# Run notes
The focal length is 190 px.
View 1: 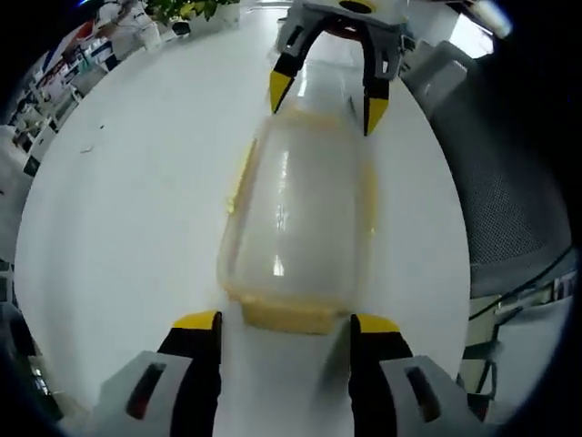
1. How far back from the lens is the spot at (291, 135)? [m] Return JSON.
{"value_m": 0.183}
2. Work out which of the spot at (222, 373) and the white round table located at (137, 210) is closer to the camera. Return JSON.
{"value": "spot at (222, 373)"}
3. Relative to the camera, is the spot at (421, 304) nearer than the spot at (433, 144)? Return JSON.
{"value": true}
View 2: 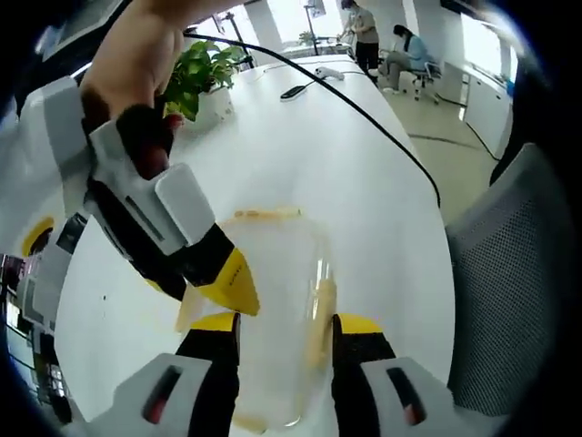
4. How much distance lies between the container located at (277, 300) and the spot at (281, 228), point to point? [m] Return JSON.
{"value_m": 0.093}
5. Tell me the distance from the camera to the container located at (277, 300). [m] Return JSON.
{"value_m": 0.197}
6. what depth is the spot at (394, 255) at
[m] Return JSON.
{"value_m": 0.193}
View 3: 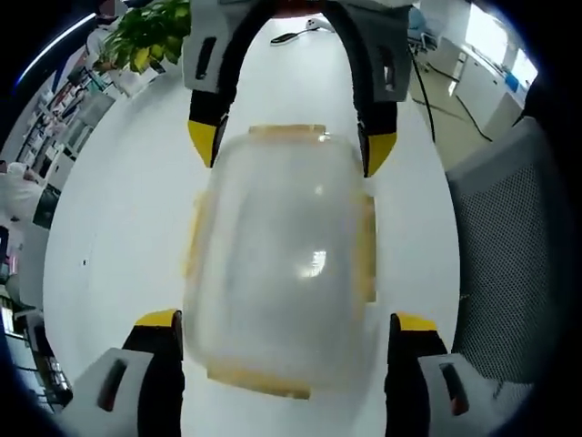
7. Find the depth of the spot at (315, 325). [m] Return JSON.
{"value_m": 0.147}
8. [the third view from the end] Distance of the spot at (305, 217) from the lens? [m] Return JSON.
{"value_m": 0.154}
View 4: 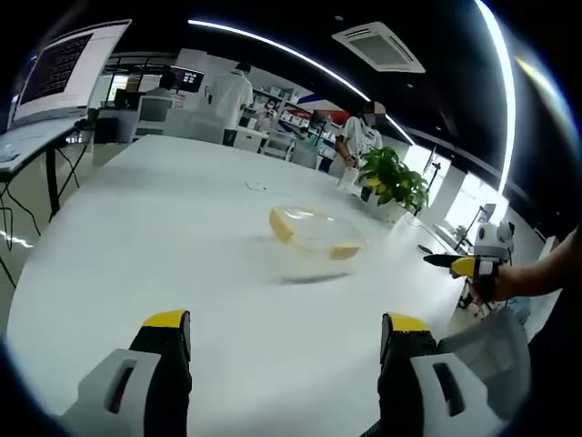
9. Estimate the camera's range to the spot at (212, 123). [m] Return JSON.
{"value_m": 1.182}
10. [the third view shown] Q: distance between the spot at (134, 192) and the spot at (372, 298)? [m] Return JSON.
{"value_m": 0.359}
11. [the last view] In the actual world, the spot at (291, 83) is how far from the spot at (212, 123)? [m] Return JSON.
{"value_m": 5.205}
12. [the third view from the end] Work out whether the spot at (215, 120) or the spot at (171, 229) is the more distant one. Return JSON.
{"value": "spot at (215, 120)"}
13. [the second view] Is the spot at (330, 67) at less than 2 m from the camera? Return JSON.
{"value": true}
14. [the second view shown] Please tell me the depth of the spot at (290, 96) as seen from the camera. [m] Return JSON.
{"value_m": 0.509}
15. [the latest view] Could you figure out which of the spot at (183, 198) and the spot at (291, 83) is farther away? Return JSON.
{"value": "spot at (291, 83)"}
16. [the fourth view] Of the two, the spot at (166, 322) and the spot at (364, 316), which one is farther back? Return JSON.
{"value": "spot at (364, 316)"}
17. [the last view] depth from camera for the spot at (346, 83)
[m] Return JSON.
{"value_m": 3.883}
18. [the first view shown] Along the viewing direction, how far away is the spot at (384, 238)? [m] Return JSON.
{"value_m": 0.151}
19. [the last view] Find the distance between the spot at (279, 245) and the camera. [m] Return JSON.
{"value_m": 0.352}
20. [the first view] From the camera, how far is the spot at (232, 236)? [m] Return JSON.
{"value_m": 0.147}
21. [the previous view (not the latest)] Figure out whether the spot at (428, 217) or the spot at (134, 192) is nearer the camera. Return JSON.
{"value": "spot at (428, 217)"}
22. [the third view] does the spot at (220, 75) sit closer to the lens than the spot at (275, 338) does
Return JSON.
{"value": true}
